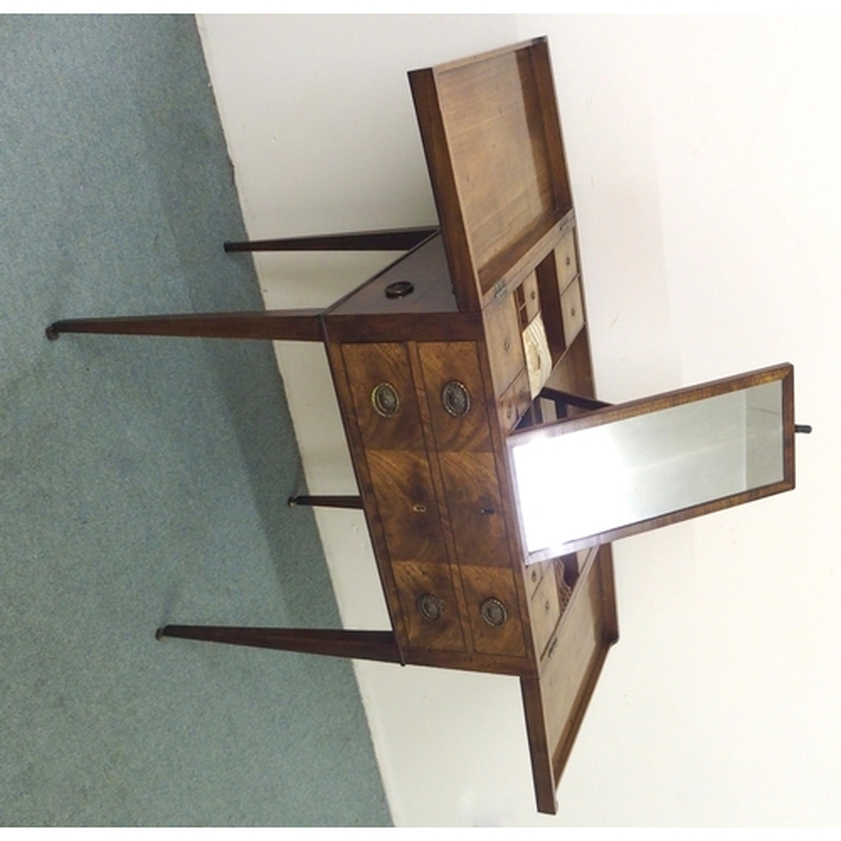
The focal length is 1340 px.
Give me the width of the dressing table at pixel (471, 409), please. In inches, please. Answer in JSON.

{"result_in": 51}

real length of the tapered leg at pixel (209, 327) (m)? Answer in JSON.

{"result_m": 0.47}

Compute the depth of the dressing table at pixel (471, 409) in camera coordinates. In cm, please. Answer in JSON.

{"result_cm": 219}

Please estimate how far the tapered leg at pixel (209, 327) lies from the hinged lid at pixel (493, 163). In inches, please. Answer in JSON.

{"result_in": 22}

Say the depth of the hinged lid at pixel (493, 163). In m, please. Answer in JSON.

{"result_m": 2.29}

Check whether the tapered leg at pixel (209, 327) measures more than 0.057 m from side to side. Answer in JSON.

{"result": false}

